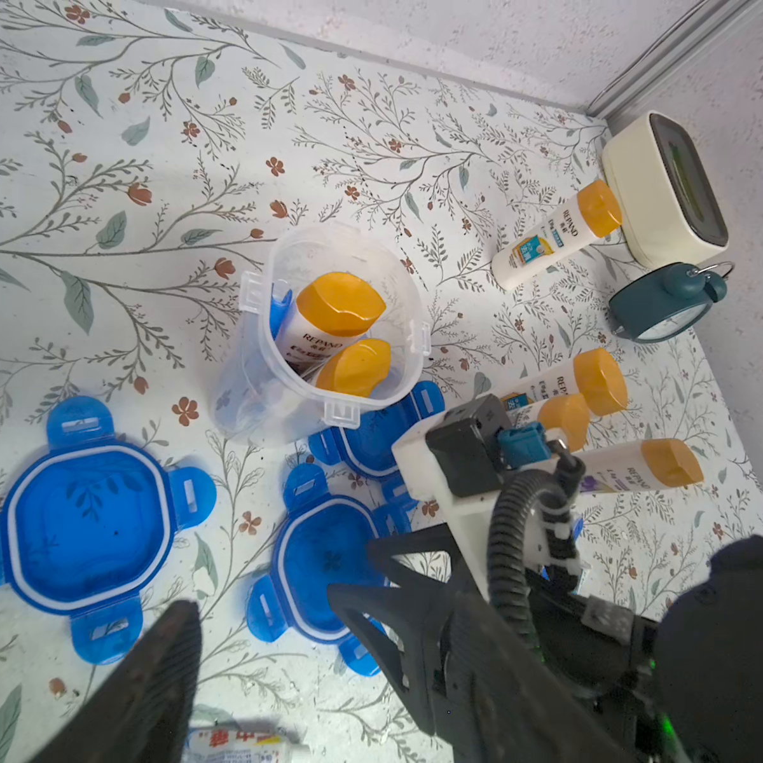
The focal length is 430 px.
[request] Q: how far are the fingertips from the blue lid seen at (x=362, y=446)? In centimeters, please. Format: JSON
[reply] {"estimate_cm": 21.7}
